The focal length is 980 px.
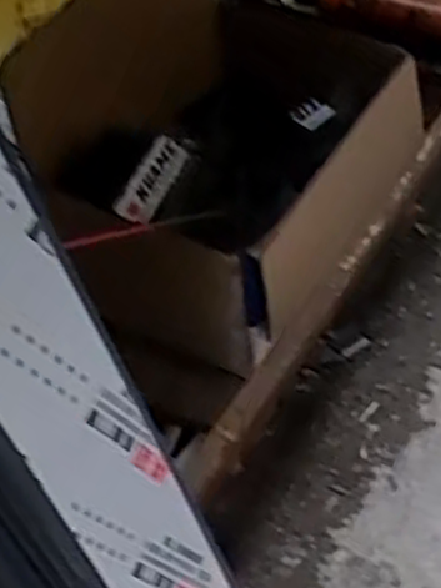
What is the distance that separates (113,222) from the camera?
0.951 meters

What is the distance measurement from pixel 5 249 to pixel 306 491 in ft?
2.667

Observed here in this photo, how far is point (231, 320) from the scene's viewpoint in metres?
0.957

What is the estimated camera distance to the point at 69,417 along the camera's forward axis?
0.276 m

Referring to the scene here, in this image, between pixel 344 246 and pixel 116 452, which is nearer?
pixel 116 452

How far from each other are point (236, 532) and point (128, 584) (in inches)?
27.67

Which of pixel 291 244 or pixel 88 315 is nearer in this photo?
pixel 88 315

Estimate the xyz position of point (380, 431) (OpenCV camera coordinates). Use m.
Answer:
(0.175, 0.151, 1.060)

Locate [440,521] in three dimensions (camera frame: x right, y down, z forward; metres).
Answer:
(0.223, 0.231, 0.979)

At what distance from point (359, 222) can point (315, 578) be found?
1.162 feet

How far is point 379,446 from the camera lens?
104.8 cm

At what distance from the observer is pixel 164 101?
122.7cm

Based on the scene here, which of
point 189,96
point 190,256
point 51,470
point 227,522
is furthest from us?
point 189,96

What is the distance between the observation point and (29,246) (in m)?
0.255

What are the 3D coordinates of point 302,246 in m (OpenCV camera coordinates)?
(0.079, -0.045, 0.928)

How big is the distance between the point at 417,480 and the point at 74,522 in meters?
0.782

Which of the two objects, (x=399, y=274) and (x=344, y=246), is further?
(x=399, y=274)

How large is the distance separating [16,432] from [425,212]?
3.561 feet

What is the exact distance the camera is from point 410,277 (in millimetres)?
1227

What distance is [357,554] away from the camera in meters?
0.966

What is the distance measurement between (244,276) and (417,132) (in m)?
0.325

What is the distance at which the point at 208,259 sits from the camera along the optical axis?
89.2cm

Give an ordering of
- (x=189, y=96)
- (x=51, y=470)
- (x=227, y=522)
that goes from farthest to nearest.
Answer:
(x=189, y=96), (x=227, y=522), (x=51, y=470)
